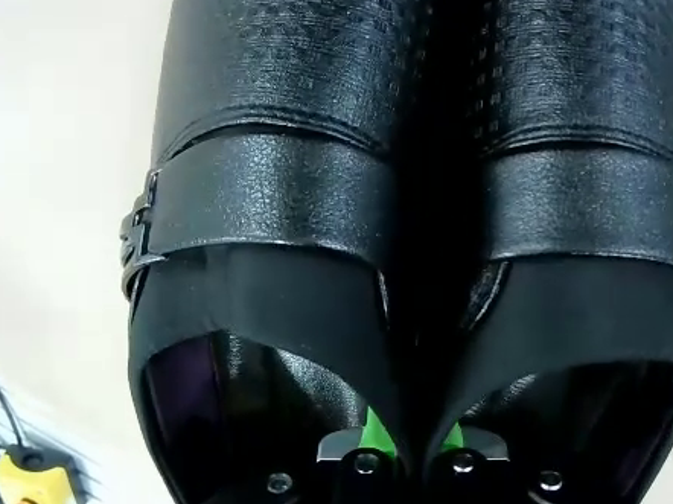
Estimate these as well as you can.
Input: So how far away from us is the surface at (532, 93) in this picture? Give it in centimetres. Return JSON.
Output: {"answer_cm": 10.2}
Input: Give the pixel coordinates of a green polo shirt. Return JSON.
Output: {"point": null}
